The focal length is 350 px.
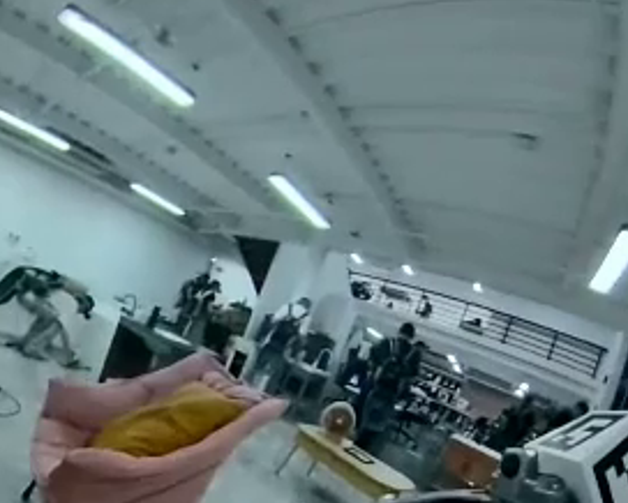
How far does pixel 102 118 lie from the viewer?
4.257 meters

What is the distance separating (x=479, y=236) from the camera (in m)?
4.284

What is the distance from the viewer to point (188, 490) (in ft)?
2.813

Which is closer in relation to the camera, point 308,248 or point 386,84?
point 386,84

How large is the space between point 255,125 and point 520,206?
266.0 centimetres

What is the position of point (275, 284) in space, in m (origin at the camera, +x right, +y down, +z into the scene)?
(-0.604, 0.531, 5.764)

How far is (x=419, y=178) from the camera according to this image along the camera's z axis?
12.153 ft

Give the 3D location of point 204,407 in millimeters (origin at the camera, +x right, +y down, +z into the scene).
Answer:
(-337, 491, 1004)

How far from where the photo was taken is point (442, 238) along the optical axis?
4.779m

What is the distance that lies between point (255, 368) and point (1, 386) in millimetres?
3492

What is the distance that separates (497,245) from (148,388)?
13.883ft

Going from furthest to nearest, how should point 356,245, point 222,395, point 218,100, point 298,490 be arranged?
point 356,245
point 218,100
point 298,490
point 222,395

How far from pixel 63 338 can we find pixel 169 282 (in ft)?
10.076

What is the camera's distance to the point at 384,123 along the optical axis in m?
3.093

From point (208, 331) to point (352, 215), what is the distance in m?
2.720

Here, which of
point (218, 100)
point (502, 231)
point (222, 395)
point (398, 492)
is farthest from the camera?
point (502, 231)

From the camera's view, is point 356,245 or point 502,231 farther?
point 356,245

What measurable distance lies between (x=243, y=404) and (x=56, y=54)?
3652mm

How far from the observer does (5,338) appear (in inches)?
105.17

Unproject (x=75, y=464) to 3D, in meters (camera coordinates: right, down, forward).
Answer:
(-0.568, 0.501, 0.609)

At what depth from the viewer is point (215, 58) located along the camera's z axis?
2839mm

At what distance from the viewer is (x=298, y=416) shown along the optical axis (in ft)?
14.728
